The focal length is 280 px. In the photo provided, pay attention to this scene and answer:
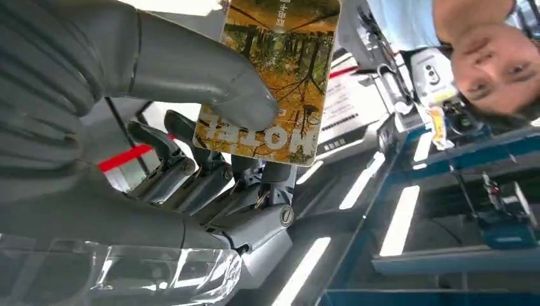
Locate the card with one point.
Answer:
(281,76)

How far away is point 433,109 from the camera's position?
1.773 meters

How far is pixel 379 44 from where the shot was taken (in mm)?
2007

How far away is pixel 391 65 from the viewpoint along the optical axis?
1.947m

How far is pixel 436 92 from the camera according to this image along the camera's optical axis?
1704mm

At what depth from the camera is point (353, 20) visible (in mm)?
3248

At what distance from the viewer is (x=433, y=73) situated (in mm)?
1675

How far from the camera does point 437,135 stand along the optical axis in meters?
1.809

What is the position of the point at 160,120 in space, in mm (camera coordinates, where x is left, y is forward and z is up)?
(1361, 3414, 424)

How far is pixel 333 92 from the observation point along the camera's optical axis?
730.4cm
